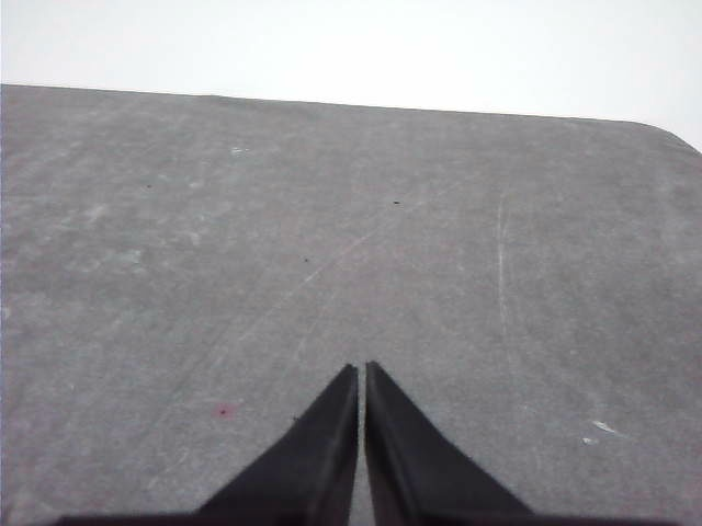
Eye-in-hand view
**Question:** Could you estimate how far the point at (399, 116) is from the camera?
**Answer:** Depth: 66.3 centimeters.

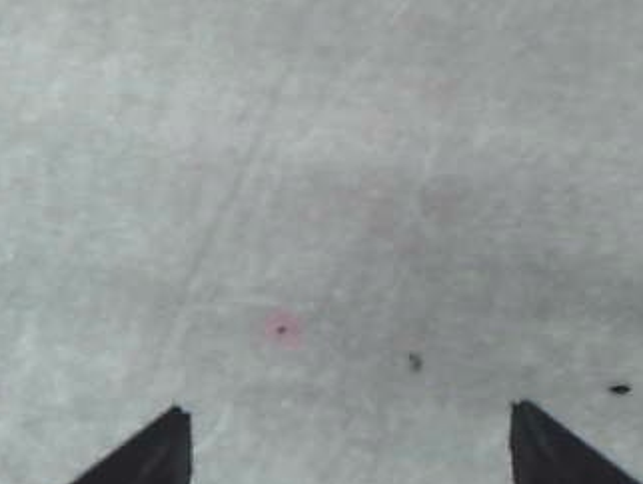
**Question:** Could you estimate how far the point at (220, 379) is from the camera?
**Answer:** Depth: 24.5 centimeters.

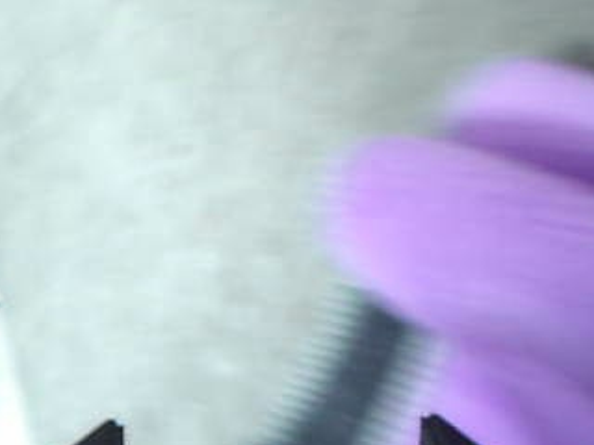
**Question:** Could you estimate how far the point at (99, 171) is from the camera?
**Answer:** Depth: 35.9 centimeters.

